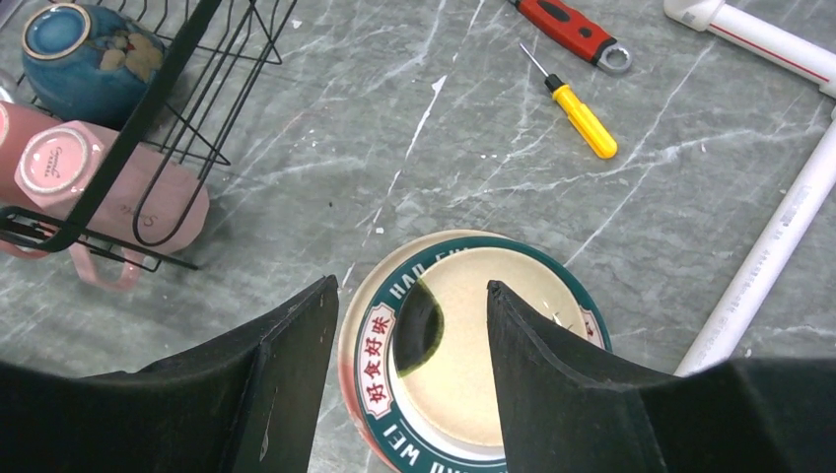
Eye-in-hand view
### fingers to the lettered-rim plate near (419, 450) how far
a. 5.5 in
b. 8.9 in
b. 8.9 in

